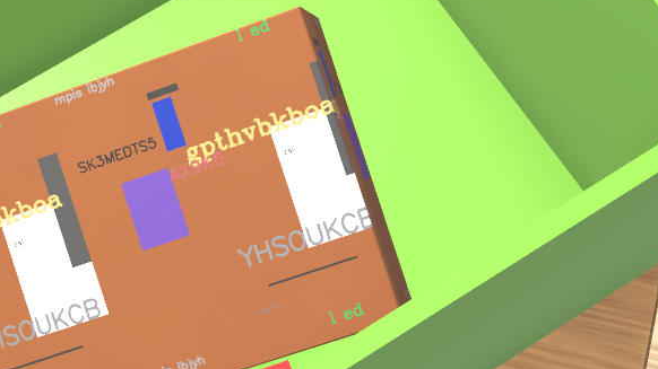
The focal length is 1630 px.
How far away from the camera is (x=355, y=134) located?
834 mm

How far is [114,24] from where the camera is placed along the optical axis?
0.95 metres

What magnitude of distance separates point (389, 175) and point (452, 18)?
0.11 meters

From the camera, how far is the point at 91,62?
0.95m

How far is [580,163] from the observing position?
2.995 ft

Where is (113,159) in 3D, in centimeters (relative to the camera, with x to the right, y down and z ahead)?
(-10.6, -1.2, 80.0)

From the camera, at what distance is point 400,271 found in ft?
2.72

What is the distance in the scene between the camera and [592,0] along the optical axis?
0.79 metres

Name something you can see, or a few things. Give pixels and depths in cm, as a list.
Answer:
- box (140, 234): 79.8 cm

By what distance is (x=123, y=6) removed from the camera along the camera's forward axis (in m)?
0.94

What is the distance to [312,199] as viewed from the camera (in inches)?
30.91

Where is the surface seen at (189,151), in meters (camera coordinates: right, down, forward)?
(-0.068, -0.016, 0.794)
